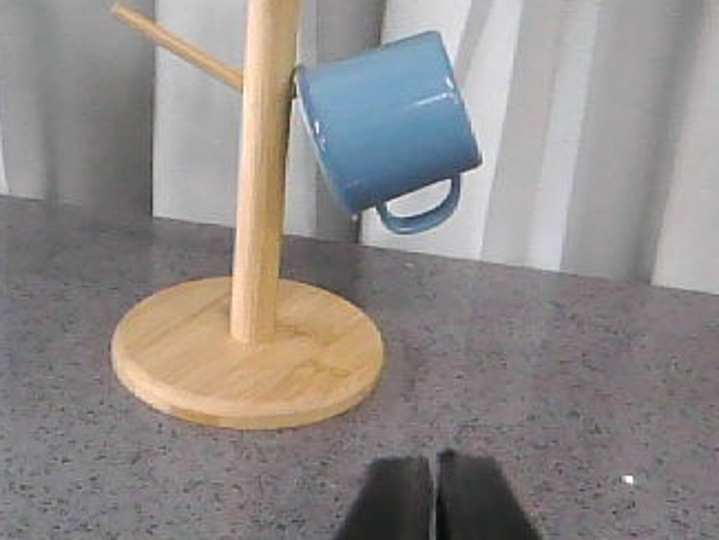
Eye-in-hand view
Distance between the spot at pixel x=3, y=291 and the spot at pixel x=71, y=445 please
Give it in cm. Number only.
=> 15
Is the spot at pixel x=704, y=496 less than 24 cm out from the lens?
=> no
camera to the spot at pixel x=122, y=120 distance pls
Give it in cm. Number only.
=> 71
